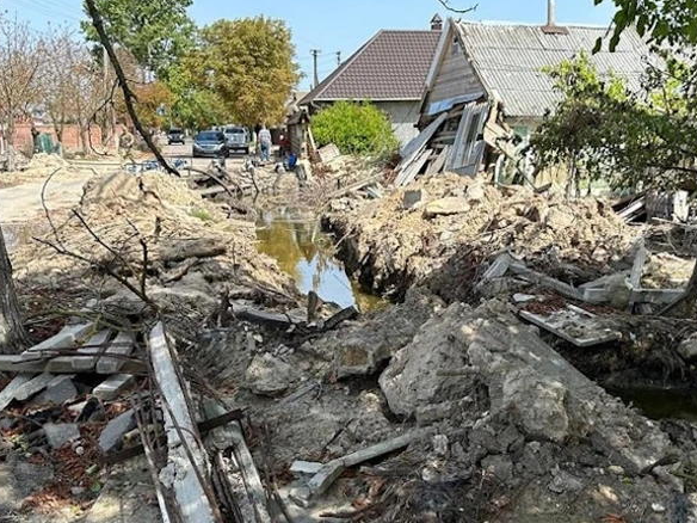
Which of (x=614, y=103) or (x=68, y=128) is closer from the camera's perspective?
(x=614, y=103)

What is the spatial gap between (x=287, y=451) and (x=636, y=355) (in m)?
4.90

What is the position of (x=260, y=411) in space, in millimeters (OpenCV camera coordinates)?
(-708, 1214, 5582)

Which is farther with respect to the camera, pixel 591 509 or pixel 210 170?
pixel 210 170

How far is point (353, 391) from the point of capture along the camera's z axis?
19.1ft

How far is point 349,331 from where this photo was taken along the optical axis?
6954 mm

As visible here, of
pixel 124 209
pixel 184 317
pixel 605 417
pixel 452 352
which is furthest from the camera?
pixel 124 209

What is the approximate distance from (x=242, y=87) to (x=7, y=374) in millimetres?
35994

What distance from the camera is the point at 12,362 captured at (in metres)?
5.76

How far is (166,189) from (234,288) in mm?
8602

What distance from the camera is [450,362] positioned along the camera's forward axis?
5.47 m

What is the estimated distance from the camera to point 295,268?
1613 centimetres

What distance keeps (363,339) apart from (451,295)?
4.55 meters

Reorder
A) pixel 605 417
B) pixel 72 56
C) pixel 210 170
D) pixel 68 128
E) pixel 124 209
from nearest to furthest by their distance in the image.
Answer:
pixel 605 417
pixel 124 209
pixel 210 170
pixel 72 56
pixel 68 128

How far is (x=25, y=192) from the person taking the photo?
82.0 ft

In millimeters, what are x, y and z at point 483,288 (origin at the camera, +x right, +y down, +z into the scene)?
(1939, 390, 9903)

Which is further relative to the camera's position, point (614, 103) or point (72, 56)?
point (72, 56)

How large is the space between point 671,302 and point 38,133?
1714 inches

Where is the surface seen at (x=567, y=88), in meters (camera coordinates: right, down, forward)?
(2.85, -2.23, 9.15)

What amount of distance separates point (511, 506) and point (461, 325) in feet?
6.71

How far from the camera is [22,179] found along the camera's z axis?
1160 inches

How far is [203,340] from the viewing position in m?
6.94

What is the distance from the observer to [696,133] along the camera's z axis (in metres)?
7.93
